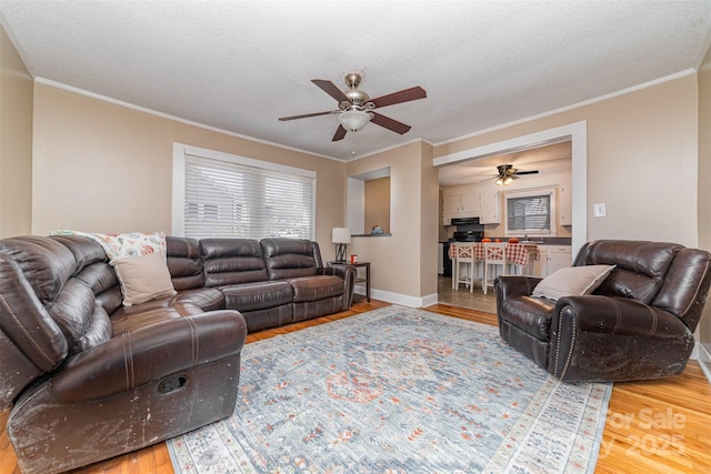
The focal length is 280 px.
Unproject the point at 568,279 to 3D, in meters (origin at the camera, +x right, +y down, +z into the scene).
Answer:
(1.74, 0.35, 2.29)

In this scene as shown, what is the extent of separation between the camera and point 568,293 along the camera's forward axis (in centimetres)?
219

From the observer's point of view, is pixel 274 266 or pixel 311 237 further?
pixel 311 237

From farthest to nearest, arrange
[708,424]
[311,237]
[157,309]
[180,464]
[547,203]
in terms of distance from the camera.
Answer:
[547,203] > [311,237] > [157,309] > [708,424] > [180,464]

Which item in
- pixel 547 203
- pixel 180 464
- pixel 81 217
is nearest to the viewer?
pixel 180 464

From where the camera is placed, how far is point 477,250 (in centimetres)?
542

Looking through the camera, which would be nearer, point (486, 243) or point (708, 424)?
point (708, 424)

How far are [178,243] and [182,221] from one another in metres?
0.54

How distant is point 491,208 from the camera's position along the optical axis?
265 inches

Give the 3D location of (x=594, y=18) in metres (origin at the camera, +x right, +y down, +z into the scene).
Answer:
(1.54, -1.40, 1.80)

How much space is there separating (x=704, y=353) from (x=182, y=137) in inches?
216

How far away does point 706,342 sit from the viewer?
2.20 metres

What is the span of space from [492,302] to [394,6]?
4.05 metres

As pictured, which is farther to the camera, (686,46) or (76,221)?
(76,221)

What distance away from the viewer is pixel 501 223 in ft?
22.1

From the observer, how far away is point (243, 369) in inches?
81.7

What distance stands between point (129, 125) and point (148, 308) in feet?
7.39

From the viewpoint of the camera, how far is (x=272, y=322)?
306 centimetres

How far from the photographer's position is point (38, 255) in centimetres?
112

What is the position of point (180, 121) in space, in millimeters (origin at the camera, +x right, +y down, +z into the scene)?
(-2173, -1435, 3480)

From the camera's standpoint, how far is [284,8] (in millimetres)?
1736

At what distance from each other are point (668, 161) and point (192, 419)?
4038 millimetres

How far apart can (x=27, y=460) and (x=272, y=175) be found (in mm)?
3795
